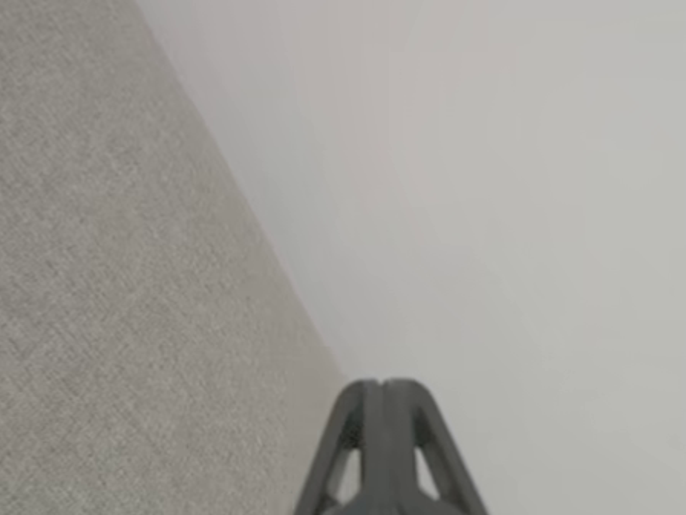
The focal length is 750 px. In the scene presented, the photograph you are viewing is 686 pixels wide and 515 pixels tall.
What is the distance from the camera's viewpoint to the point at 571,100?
22.23 inches

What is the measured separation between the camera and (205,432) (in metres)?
0.292

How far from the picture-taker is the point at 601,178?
592mm

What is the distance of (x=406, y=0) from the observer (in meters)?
0.547

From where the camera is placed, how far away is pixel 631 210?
0.601m

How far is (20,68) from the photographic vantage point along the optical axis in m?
0.278

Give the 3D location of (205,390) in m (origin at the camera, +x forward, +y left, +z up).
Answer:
(0.303, 0.055, -0.053)

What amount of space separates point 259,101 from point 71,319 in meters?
0.373

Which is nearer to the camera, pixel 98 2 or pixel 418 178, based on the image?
pixel 98 2

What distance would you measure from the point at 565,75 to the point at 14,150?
1.376 feet

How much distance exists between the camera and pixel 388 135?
597 mm

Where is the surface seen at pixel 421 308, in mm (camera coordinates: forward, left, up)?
(670, -70, -45)

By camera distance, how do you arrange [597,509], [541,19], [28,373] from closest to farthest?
[28,373]
[541,19]
[597,509]

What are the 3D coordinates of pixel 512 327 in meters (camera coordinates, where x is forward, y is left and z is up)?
(0.670, -0.152, -0.062)

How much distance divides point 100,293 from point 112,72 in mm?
120

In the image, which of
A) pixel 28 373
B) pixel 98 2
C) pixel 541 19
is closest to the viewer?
pixel 28 373

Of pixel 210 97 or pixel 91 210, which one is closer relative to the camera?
pixel 91 210

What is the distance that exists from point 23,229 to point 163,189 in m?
0.098

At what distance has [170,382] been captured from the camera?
283 mm

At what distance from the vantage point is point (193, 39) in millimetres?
575

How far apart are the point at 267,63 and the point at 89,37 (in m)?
0.258

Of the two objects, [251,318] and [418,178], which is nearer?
[251,318]

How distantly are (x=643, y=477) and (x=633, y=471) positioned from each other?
1.3 cm
